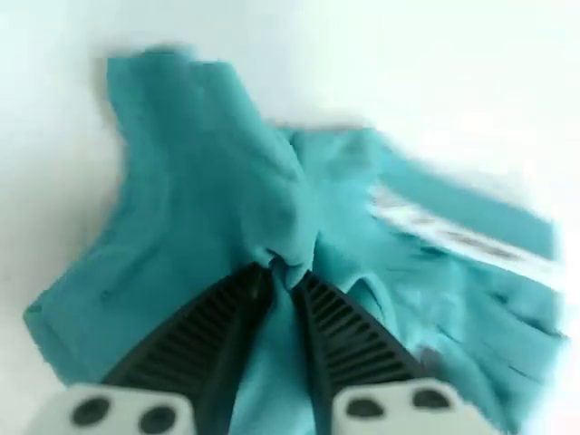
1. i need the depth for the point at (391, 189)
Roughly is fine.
Around 16 cm.
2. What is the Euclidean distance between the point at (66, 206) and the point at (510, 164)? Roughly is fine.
Estimated: 18 cm.
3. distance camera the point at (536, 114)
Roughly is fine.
17 cm, roughly.
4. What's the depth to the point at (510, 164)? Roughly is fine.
It's about 18 cm away.
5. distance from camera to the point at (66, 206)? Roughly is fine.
The camera is 16 cm from the point at (66, 206).
